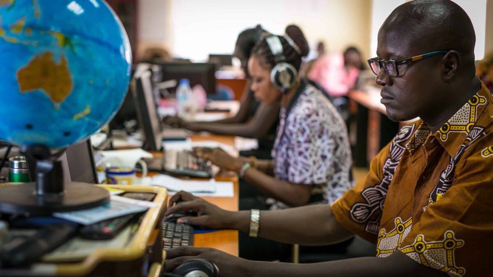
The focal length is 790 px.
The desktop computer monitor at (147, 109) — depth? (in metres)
2.68
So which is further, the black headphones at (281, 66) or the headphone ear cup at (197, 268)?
black headphones
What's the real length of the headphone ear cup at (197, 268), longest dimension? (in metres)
0.09
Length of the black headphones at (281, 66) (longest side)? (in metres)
0.18
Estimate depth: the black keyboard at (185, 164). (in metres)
2.53
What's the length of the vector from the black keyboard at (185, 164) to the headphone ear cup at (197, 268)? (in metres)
1.02
